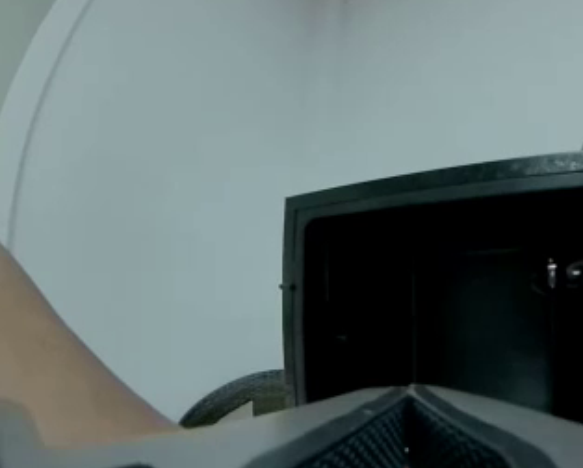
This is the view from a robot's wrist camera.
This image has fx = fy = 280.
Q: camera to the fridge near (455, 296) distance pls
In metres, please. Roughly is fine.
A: 0.45 metres.
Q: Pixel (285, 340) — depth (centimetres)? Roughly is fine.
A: 33 centimetres.
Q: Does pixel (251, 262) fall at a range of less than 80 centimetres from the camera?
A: No.
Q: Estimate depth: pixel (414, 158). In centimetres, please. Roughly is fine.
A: 85 centimetres.
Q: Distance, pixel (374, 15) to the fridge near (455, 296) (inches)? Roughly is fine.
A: 53 inches.
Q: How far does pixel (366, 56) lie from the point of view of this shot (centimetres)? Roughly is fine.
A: 110 centimetres.
